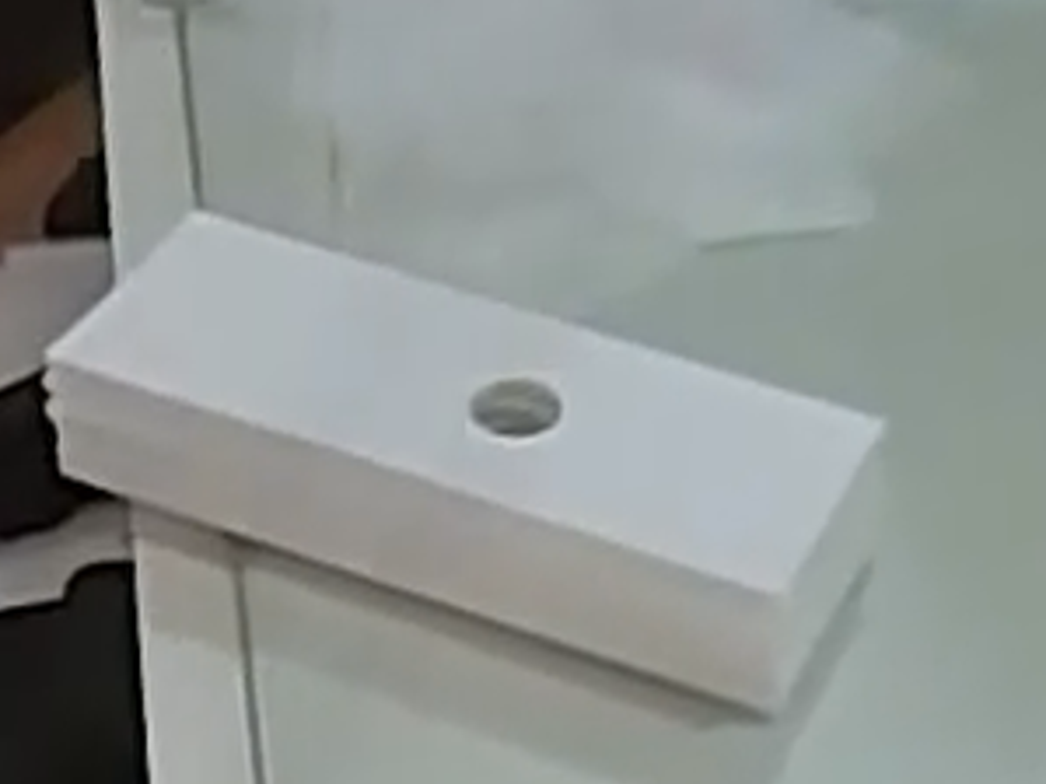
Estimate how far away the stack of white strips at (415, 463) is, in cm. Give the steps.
Opposite edges: (79, 320), (857, 575)
Physical size ~ 15.0 cm
Apparent size = sqrt((857 - 79)**2 + (575 - 320)**2) = 819 px
Focal length ~ 2600 px
Distance = focal length * physical size / apparent size = 2600 * 15.0 / 819 = 47.6 cm
